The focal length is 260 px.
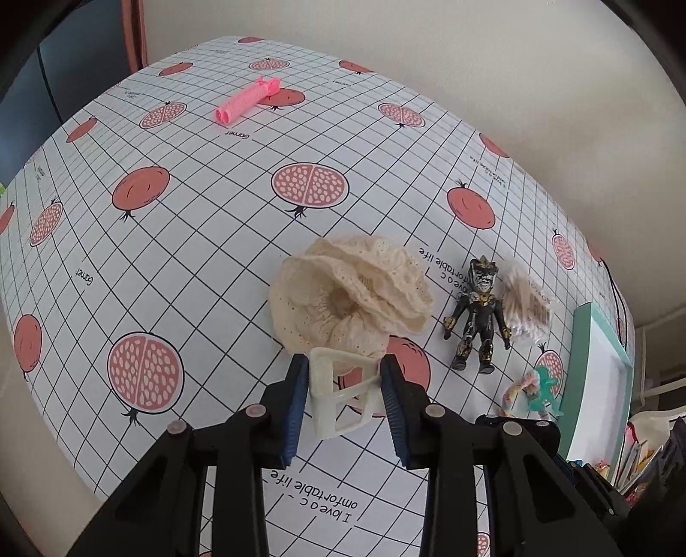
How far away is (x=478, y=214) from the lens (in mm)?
269

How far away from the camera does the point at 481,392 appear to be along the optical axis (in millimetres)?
195

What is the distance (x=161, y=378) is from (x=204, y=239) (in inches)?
4.50

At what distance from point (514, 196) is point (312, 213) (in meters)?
0.303

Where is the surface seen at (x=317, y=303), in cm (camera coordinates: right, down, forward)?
(-1.6, 0.5, 17.4)

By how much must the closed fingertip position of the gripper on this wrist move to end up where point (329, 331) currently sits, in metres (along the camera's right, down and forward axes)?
(-0.008, -0.012, 0.037)

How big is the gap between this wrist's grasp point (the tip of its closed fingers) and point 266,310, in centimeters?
7.8

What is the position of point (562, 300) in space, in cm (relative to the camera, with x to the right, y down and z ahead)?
(29.7, 0.6, 26.2)

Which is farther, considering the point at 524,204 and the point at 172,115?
the point at 524,204

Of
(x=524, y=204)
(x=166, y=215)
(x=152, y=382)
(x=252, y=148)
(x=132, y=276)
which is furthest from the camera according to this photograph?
(x=524, y=204)

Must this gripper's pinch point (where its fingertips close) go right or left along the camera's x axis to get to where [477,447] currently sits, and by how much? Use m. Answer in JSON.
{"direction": "right", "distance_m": 0.042}

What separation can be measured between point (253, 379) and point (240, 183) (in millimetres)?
172

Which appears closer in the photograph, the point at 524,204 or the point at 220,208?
the point at 220,208

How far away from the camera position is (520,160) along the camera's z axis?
1.255ft

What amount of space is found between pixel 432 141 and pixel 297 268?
0.938ft

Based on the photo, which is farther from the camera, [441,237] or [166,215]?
[441,237]

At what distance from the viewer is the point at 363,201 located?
23.6 centimetres

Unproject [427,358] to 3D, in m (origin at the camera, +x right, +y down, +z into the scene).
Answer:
(0.068, 0.050, 0.196)

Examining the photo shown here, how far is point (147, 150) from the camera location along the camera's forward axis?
8.28 inches

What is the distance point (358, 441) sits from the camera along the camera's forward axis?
165mm

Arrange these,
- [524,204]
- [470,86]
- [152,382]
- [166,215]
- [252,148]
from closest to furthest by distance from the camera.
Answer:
1. [152,382]
2. [166,215]
3. [252,148]
4. [524,204]
5. [470,86]

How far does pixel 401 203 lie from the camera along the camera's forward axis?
24.5 centimetres

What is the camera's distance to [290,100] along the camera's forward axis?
0.913 ft

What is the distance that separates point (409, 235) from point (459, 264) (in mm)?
56

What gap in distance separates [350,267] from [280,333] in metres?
0.062

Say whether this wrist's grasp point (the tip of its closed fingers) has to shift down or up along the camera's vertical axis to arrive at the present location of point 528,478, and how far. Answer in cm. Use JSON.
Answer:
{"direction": "down", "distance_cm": 1.8}

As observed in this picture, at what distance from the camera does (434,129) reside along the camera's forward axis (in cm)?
31.9
